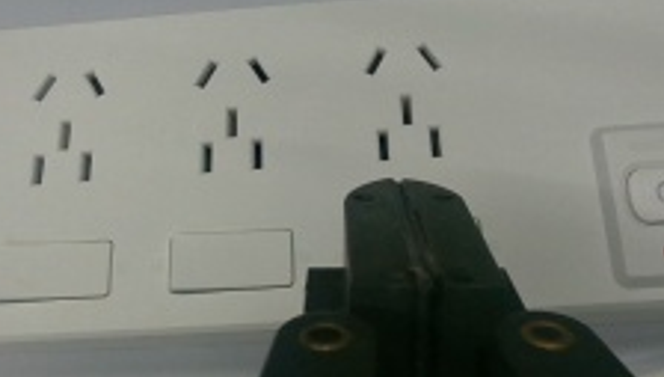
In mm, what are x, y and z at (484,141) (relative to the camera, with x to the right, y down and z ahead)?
(37, -12, 156)

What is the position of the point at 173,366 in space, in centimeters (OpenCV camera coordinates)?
(-4.2, 4.7, 17.0)

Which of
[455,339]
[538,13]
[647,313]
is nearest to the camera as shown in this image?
[455,339]

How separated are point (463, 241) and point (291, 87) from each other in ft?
0.302

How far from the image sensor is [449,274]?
7.7cm

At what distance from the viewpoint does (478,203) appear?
0.498 feet

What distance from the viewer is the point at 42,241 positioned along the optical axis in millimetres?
159

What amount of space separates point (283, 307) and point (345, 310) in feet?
0.230

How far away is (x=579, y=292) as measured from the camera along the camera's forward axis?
0.143 metres

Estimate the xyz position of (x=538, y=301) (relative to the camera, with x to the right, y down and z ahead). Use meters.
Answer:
(0.046, 0.025, 0.143)

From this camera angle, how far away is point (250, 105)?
0.543 ft

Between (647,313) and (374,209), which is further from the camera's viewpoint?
(647,313)

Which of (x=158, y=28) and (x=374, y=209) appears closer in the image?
(x=374, y=209)

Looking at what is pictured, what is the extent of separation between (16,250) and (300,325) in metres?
0.113

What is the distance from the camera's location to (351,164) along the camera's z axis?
0.158 metres

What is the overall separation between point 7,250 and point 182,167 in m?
0.047

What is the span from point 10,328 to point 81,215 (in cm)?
3.1

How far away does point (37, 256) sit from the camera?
0.517ft

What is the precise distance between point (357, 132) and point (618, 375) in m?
0.103

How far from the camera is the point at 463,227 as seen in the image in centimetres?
8.8

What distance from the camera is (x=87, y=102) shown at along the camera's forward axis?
170 millimetres

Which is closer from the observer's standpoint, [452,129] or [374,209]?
[374,209]

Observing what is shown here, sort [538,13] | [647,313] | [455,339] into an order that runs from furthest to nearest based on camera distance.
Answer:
[538,13]
[647,313]
[455,339]
